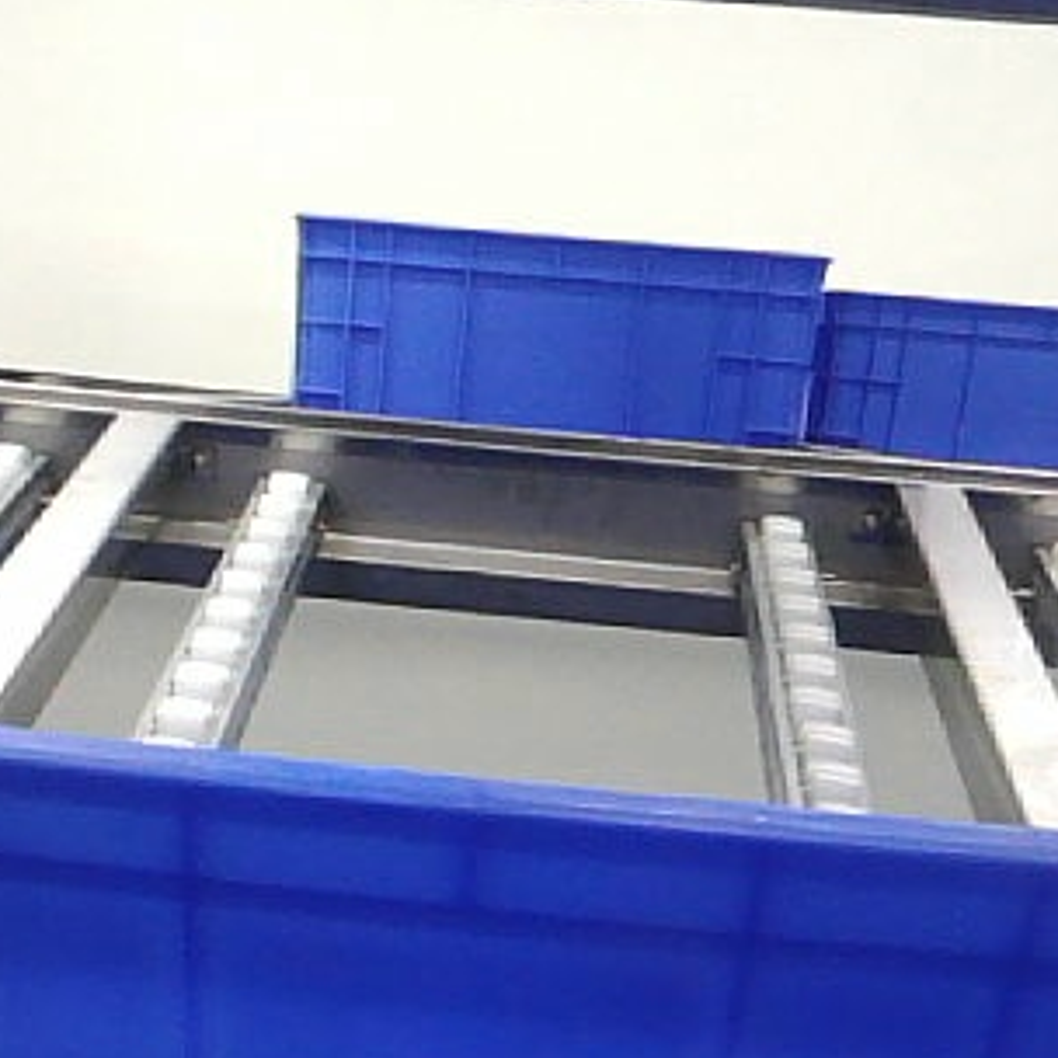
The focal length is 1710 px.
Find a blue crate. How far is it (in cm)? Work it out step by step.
Position in the image: (447, 325)
Opposite edges: (300, 312), (814, 354)
Size in the image = sqrt((814 - 300)**2 + (354 - 312)**2) = 516 px
Actual size ~ 42.7 cm
Depth = focal length * actual size / size in the image = 1710 * 42.7 / 516 = 141.5 cm
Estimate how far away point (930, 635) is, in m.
0.926
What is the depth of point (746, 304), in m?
1.406
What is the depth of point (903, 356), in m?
1.747
